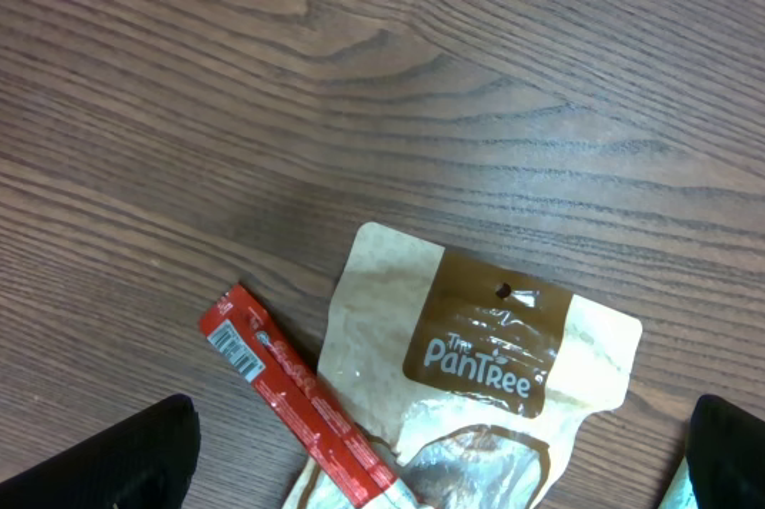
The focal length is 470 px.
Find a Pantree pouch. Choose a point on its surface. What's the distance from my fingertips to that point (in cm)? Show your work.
Where the fingertips would meet: at (430, 422), depth: about 9.5 cm
Pantree pouch: at (473, 358), depth: about 22.0 cm
Forward = object depth - fingertip depth = 22.0 - 9.5 = 12.5 cm
Right of the fingertips: about 1.9 cm
Down from the fingertips: about 1.4 cm
Total distance = sqrt(forward^2 + right^2 + down^2) = sqrt(12.5^2 + 1.9^2 + 1.4^2) = 12.7 cm
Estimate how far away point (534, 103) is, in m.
0.22
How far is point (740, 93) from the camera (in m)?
0.23
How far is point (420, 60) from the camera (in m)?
0.22
